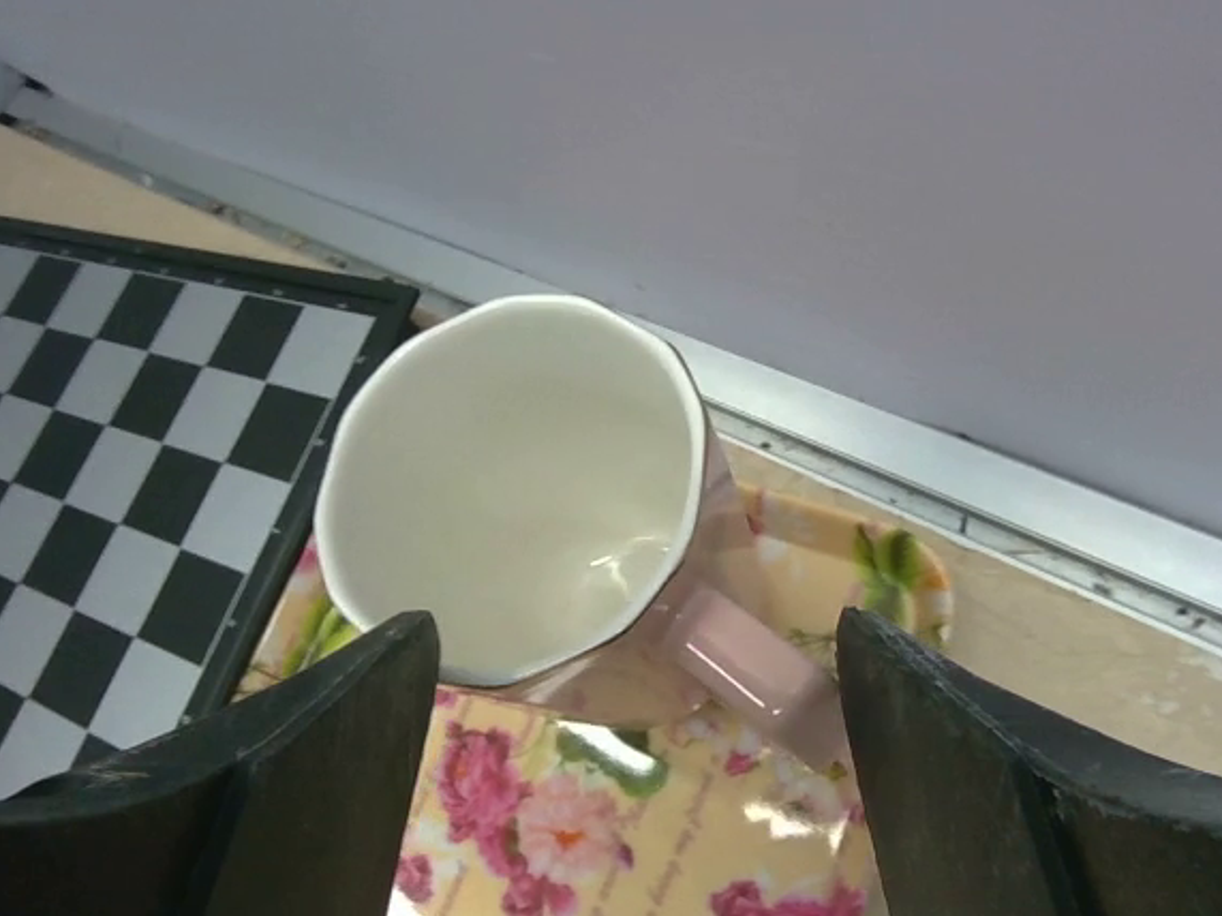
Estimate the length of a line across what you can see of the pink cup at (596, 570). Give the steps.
True size ≈ 7.5 cm
Edge pixels: (562, 710), (655, 336)
Apparent size = sqrt((655 - 562)^2 + (710 - 336)^2) = 385 px
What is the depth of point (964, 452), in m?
0.272
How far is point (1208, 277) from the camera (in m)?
0.164
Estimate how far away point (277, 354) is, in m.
0.331
